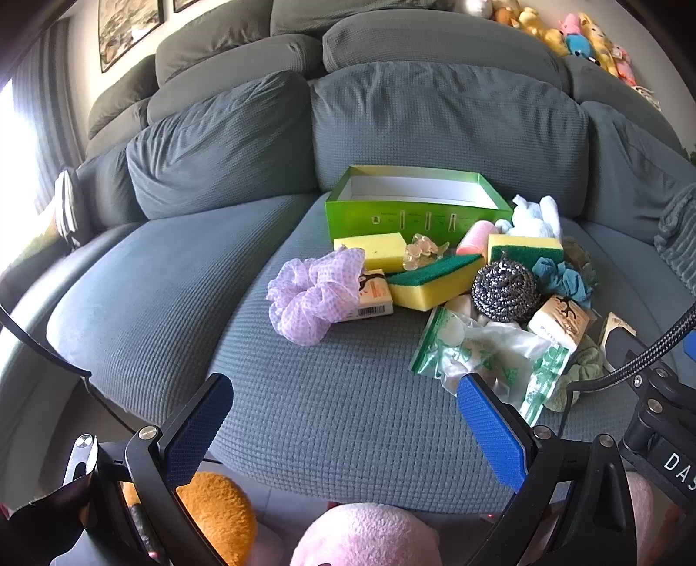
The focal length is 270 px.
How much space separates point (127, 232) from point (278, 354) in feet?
2.948

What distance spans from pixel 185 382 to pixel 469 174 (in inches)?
23.71

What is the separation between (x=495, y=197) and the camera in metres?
0.379

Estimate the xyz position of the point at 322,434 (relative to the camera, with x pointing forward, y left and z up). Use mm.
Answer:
(204, 20, -115)

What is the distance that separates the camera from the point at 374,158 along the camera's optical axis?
19.41 inches

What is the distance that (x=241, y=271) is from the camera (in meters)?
0.395

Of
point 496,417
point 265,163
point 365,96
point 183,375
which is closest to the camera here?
point 496,417

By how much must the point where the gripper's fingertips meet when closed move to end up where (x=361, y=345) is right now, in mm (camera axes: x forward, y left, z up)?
(126, -15, -12)

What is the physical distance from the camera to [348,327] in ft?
0.901

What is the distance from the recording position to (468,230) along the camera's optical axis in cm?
34.5

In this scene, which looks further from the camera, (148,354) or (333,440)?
(148,354)

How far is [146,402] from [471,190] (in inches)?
26.46

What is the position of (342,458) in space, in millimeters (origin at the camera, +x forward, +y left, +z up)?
(190, 3, -131)

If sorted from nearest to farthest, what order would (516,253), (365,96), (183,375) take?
(516,253)
(183,375)
(365,96)

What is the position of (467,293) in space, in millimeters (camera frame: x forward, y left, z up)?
(243, -119, 4)

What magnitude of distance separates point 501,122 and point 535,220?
295mm

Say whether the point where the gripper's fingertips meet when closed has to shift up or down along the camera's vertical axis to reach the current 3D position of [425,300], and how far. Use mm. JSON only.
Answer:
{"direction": "up", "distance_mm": 32}

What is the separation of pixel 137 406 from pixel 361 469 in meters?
0.304

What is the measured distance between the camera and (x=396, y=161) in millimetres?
486

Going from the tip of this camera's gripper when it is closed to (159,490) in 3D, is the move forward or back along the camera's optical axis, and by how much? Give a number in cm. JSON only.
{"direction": "back", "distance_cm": 8.9}

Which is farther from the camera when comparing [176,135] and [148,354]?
[176,135]

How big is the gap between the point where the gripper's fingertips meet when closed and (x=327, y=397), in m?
0.108

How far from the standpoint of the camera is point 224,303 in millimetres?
349

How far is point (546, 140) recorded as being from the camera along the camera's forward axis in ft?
1.247

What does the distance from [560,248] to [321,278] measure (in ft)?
0.863

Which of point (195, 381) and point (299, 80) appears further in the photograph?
point (299, 80)

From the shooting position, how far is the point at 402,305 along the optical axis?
0.862 ft
